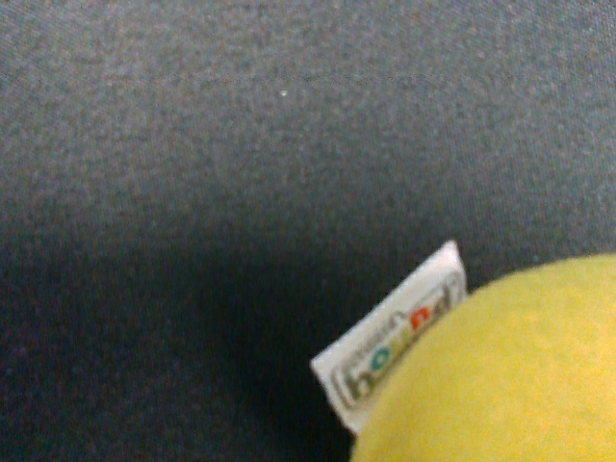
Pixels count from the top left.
If you measured straight from the point at (186, 196) to the point at (229, 101) with a ruler, what would you get? Give it in mm. Just the number.
17
What is the depth value of the point at (229, 101)? Give it in mm. Just the number.
96
Camera-to-point at (541, 197) range? Give it in mm. Just the number.
95
